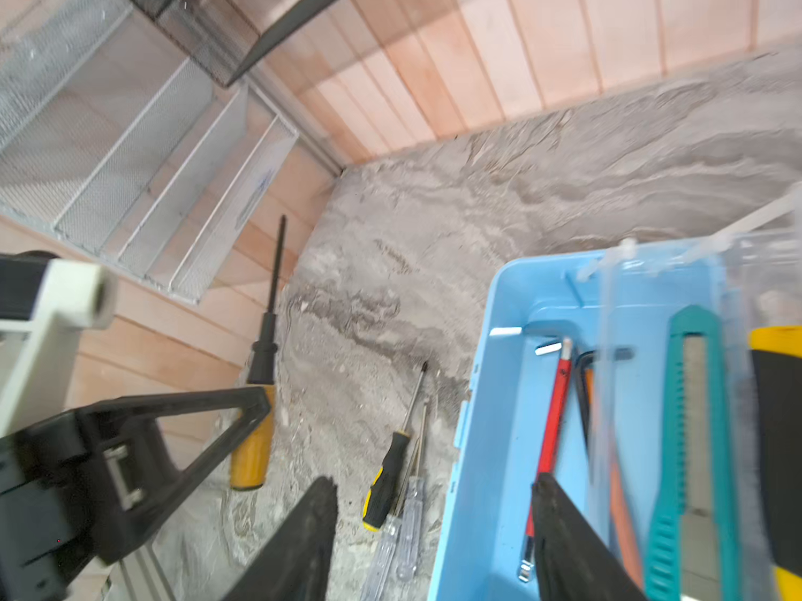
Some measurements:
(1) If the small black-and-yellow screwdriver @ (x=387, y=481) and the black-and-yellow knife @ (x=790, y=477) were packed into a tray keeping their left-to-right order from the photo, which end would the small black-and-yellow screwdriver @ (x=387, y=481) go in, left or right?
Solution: Left.
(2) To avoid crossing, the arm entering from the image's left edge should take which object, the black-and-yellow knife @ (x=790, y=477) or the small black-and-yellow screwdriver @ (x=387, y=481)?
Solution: The small black-and-yellow screwdriver.
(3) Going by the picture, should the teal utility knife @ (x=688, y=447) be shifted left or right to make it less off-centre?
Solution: Left.
